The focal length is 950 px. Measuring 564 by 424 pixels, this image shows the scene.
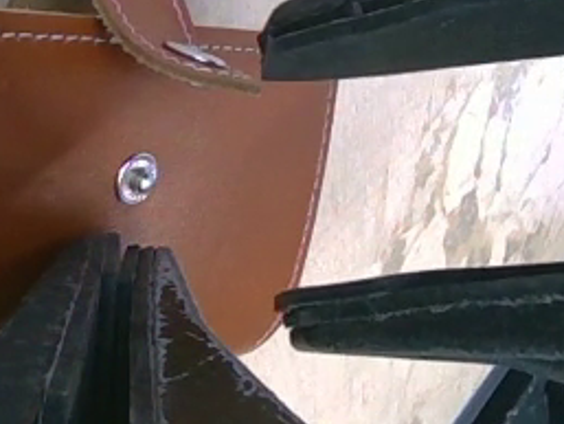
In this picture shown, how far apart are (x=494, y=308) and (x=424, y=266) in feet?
0.729

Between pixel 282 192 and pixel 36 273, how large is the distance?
0.192ft

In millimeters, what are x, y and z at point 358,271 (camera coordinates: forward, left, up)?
(288, -22, -17)

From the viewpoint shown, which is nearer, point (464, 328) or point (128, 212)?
point (464, 328)

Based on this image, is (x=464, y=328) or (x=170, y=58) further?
(x=170, y=58)

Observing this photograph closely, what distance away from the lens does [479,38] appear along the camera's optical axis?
0.128 m

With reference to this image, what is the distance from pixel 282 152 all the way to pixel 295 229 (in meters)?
0.018

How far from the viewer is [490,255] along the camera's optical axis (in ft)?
1.201

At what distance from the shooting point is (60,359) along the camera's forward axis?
0.096 meters

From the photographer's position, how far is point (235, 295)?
0.183 meters

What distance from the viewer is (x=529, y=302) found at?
0.329 ft

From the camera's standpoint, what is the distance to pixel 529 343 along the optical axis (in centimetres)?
10.2

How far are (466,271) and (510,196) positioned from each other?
26.7 centimetres

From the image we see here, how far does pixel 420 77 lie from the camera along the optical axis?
0.284 metres

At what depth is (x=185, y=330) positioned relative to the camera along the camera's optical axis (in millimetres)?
105

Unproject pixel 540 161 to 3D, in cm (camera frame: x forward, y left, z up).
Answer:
(38.2, -9.9, 2.1)

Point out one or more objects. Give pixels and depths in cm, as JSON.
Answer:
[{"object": "strap", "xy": [130, 3], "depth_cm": 14.2}, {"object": "round snap stud", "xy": [137, 176], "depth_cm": 15.1}]
